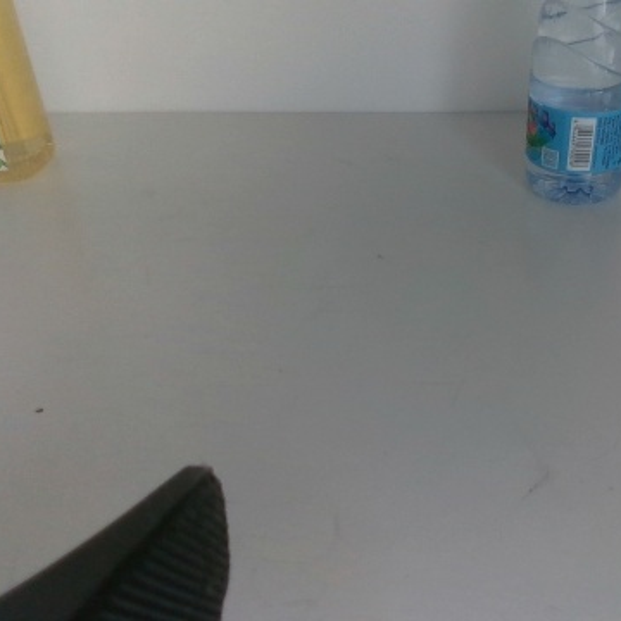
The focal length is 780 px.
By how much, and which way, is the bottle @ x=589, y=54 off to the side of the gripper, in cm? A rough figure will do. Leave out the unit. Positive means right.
+8
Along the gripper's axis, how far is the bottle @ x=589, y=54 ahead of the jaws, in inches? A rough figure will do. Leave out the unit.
14
